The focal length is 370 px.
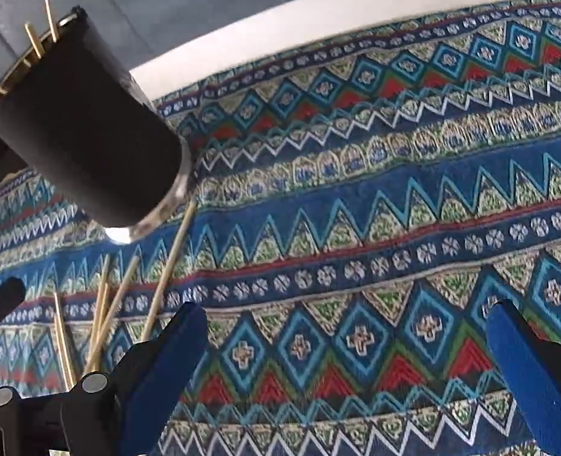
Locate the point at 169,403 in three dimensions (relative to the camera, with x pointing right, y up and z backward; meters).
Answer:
(-0.031, -0.047, -0.089)

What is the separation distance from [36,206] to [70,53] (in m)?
0.303

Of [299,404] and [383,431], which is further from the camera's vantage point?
[299,404]

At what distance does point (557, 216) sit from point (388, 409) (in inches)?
5.80

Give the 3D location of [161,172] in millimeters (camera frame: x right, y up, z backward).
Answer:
(-97, 43, -287)

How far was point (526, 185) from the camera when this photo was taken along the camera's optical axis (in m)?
0.192

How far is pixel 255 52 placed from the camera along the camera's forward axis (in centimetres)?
37.7

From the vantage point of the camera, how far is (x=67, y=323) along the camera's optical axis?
291 mm

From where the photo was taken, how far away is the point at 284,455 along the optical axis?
0.178 m

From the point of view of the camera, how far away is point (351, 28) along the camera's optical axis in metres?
0.337

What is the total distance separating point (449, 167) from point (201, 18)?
0.362 meters

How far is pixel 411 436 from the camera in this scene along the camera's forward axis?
15.7 centimetres

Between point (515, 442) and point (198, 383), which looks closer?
point (515, 442)

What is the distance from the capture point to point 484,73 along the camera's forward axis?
245 mm

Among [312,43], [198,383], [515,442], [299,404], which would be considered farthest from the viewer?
[312,43]

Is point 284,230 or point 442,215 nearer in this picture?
point 442,215

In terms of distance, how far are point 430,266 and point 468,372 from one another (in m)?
0.064

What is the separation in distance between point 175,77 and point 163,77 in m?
0.028

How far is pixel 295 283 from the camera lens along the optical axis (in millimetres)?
225

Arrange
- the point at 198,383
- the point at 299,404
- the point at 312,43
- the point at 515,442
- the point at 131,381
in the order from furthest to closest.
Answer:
the point at 312,43 > the point at 198,383 > the point at 299,404 > the point at 515,442 > the point at 131,381

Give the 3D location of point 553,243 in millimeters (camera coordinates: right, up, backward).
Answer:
(154, -11, -170)

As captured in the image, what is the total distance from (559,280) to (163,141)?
0.971ft

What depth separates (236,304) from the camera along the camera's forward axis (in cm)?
23.5
